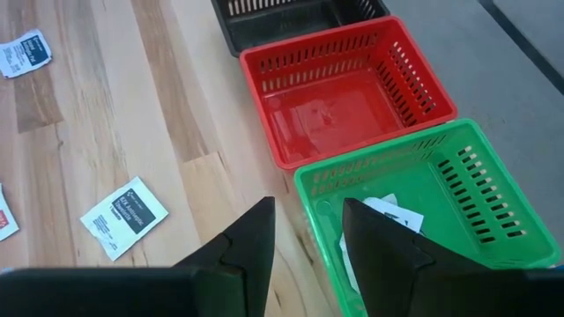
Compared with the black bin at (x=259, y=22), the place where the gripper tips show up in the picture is lower.
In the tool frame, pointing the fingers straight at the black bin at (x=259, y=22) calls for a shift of 0.038 meters to the left and 0.088 meters up.
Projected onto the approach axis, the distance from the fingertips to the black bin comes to 0.265 meters.
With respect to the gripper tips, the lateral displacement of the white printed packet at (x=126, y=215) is 0.145 meters to the left.
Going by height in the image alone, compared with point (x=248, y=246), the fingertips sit higher.
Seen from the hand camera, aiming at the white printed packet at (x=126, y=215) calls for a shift down.
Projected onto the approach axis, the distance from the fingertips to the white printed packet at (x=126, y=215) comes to 0.116 meters.
